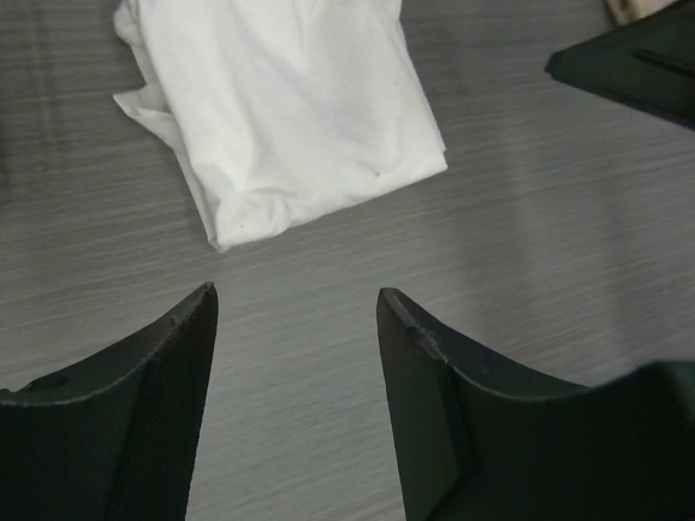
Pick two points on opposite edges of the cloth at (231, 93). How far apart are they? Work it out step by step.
True size ≈ 23.2 cm
Endpoints: (130, 116), (408, 54)
Size in pixels = √((408 − 130)² + (116 − 54)²) = 285 px
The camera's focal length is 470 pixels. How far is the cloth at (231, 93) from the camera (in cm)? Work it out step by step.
Depth = focal length × true size / size in pixels = 470 × 23.2 / 285 = 38.3 cm
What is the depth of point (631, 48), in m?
0.223
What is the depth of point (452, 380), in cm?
7.7
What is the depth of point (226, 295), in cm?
38.2
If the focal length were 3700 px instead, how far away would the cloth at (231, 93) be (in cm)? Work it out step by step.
Depth = focal length × true size / size in pixels = 3700 × 23.2 / 285 = 301.2 cm
